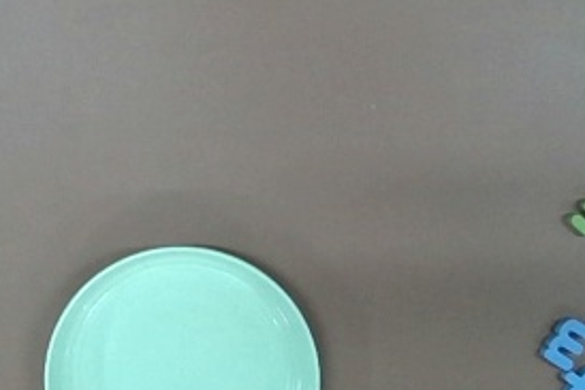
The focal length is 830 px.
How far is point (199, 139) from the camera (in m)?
0.613
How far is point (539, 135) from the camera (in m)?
0.610
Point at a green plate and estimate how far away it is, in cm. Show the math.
Pixel: (180, 361)
Opposite edges: (45, 381), (319, 381)
Size in pixels = 319 - 45 = 274 px
Real size ≈ 20.0 cm
Depth = focal length × real size / size in pixels = 830 × 20.0 / 274 = 60.6 cm
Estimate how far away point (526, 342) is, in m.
0.619
